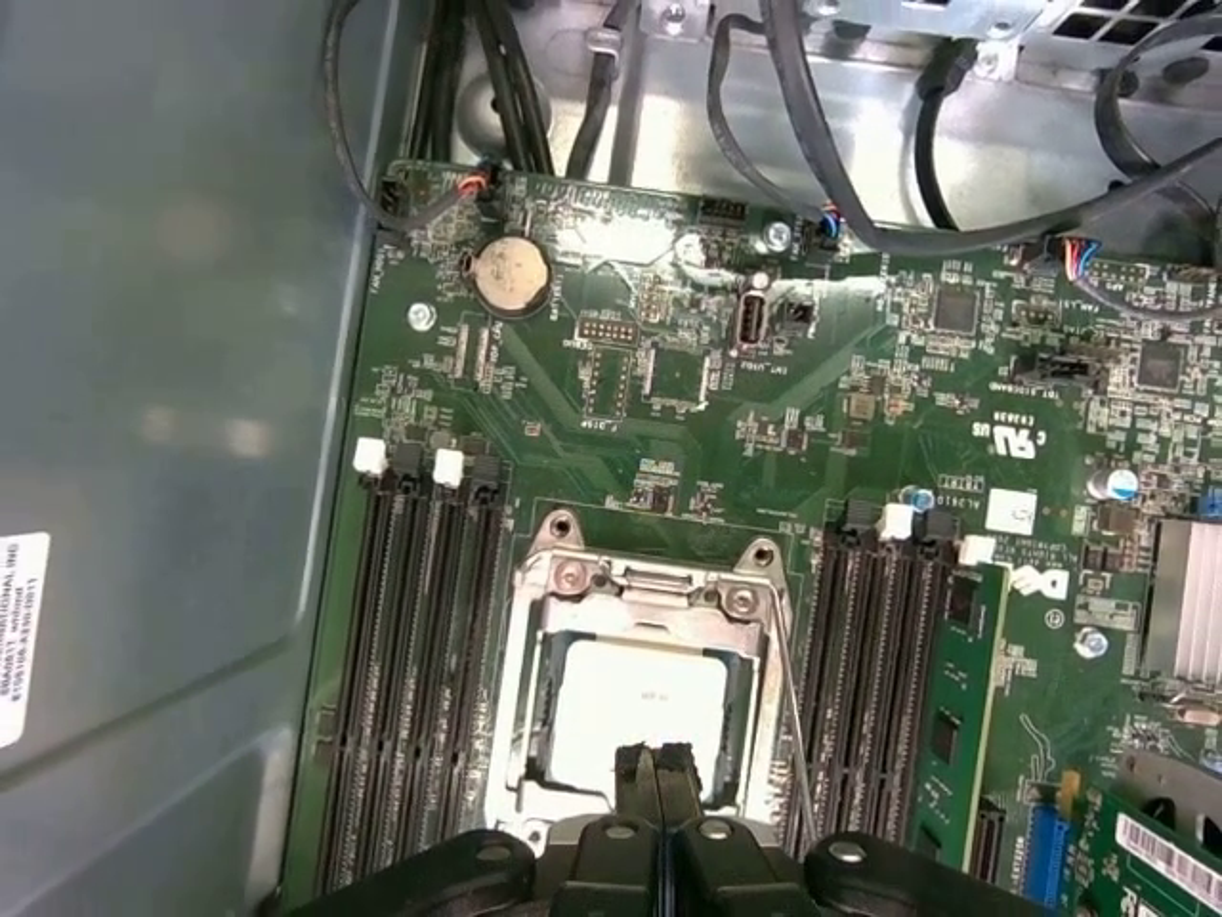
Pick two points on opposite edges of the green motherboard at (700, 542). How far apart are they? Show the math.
Actual size ≈ 22.7 cm
Edge pixels: (330, 538), (1155, 547)
Size in the image = √((1155 − 330)² + (547 − 538)²) = 825 px
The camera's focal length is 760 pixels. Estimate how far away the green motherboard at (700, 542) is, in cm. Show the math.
Depth = focal length × actual size ÷ size in the image = 760 × 22.7 ÷ 825 = 20.9 cm
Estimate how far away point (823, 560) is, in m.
0.20
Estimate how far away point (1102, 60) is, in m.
0.22
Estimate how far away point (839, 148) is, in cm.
22.3
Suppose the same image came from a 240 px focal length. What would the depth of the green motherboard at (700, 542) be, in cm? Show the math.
Depth = focal length × actual size ÷ size in the image = 240 × 22.7 ÷ 825 = 6.6 cm
